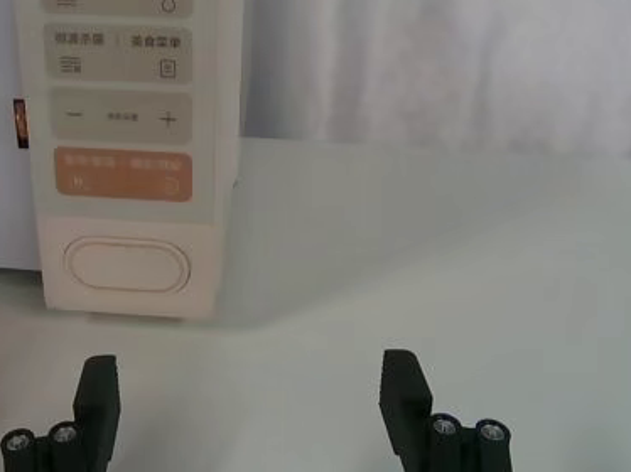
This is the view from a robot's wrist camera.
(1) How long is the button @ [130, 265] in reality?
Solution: Around 5.7 cm
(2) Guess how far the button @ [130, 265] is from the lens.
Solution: Around 30.2 cm
